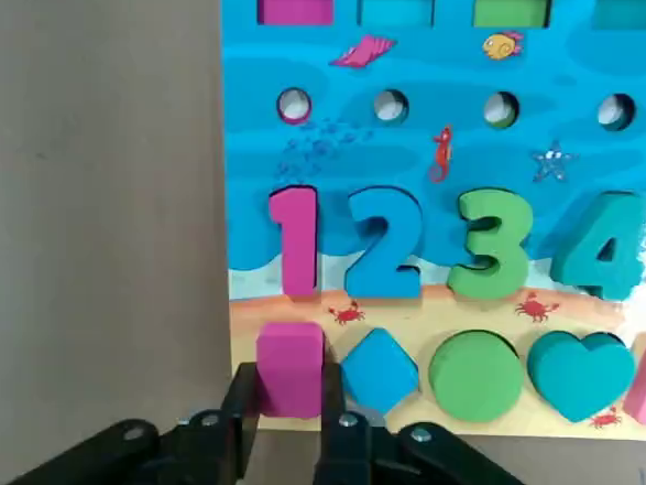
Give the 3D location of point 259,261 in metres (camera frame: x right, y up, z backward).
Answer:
(-0.023, -0.007, -0.156)

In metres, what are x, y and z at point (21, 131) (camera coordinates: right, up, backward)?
(-0.110, 0.040, -0.153)

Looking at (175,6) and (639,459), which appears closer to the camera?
(175,6)

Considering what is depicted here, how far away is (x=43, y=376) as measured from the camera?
0.172 metres

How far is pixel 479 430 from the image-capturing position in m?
0.170

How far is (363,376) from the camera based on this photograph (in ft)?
0.525

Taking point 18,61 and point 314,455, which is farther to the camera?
point 314,455

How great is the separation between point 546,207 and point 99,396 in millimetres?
189

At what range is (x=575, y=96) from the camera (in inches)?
5.69

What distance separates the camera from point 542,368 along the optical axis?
159 millimetres

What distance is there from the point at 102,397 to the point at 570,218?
194 mm

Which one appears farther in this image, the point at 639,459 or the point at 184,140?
the point at 639,459

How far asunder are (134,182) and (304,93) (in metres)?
0.070

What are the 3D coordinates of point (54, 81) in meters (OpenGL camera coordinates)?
(-0.095, 0.057, -0.149)

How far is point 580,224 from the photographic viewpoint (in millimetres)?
151

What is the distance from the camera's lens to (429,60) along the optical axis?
0.467 ft

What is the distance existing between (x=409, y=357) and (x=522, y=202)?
0.226 feet

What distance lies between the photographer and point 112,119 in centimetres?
15.2

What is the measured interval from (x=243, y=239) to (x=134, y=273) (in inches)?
1.83

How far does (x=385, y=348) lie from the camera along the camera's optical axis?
15.9 cm

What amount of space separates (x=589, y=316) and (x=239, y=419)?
0.132m
